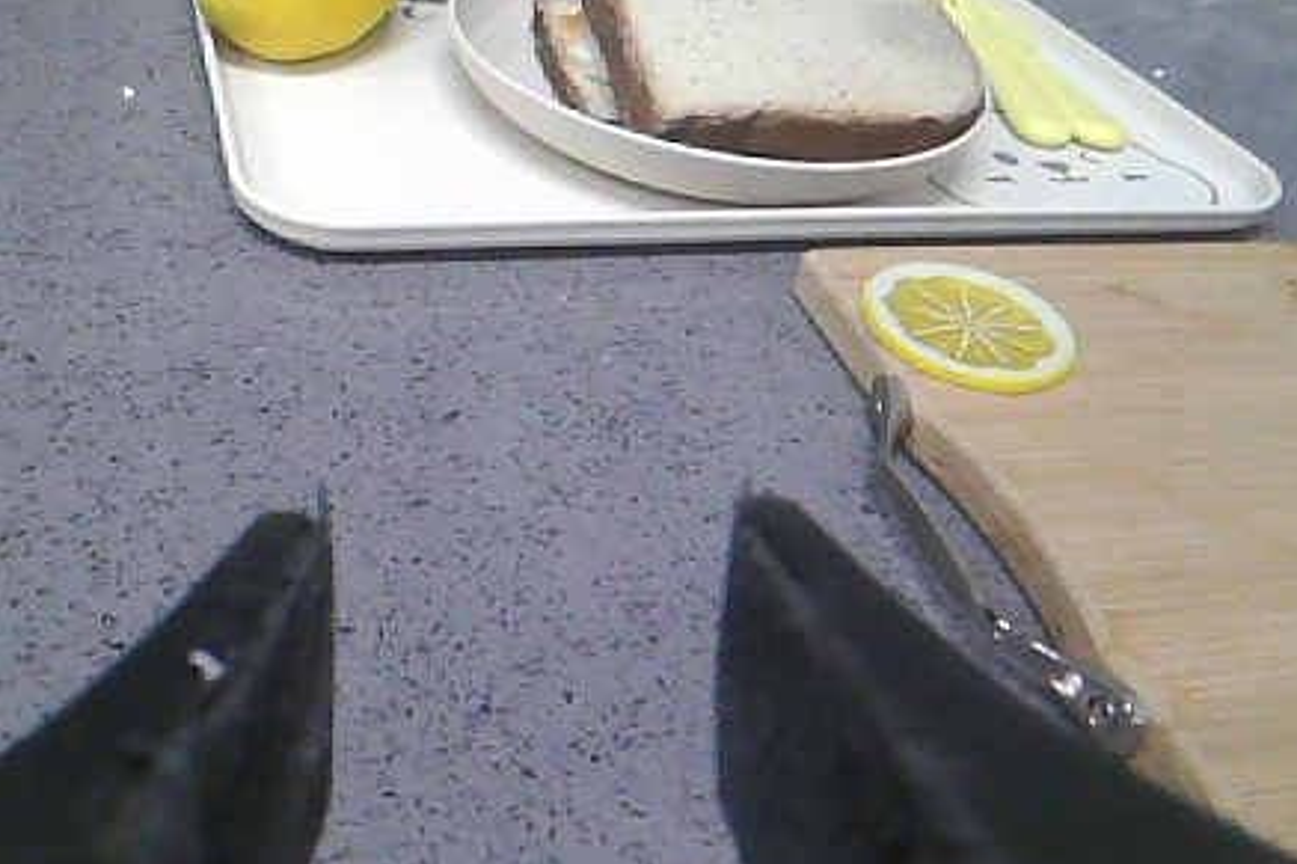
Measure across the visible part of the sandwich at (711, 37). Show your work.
True span ≈ 16.3 cm
Edges: (532, 15), (980, 71)
Apparent span = √((980 − 532)² + (71 − 15)²) = 451 px
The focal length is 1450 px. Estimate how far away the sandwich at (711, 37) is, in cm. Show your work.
Distance = focal length × true span / apparent span = 1450 × 16.3 / 451 = 52.4 cm
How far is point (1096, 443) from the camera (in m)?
0.368
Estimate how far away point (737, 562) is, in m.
0.111
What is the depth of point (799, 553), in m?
0.104
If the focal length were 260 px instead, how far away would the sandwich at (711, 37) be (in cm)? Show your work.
Distance = focal length × true span / apparent span = 260 × 16.3 / 451 = 9.4 cm
